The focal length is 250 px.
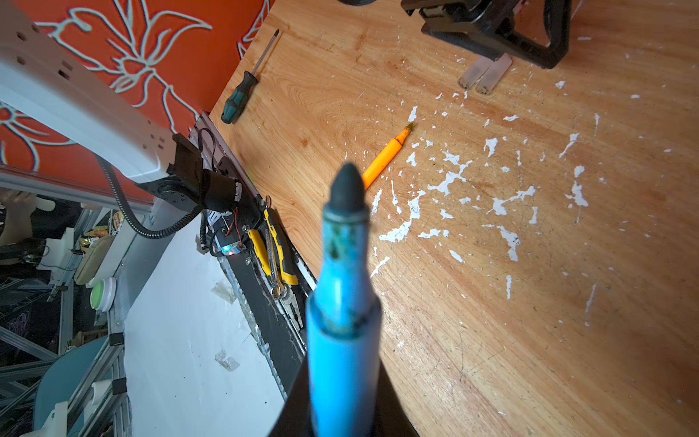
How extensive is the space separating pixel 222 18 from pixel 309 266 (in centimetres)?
57.5

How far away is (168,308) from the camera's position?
50.9 centimetres

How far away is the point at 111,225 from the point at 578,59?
3.593 ft

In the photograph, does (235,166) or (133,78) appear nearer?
(235,166)

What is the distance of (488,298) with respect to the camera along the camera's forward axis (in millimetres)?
218

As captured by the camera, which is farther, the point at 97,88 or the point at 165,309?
the point at 165,309

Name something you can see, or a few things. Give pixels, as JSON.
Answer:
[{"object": "blue pen", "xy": [340, 302]}]

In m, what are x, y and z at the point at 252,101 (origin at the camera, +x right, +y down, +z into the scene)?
(-0.187, -0.215, 0.514)

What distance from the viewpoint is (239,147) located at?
0.503m

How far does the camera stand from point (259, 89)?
509 mm

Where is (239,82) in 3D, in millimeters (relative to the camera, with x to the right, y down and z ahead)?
(-235, -277, 564)

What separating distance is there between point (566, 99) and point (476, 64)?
8.9 cm

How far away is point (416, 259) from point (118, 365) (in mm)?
740

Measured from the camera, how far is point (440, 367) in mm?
226

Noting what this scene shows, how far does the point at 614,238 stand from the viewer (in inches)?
7.27

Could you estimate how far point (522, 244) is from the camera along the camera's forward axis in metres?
0.214

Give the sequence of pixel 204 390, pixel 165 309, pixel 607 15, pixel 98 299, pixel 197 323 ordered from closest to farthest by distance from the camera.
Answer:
pixel 607 15, pixel 204 390, pixel 197 323, pixel 165 309, pixel 98 299

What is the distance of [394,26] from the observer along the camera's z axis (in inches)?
13.71
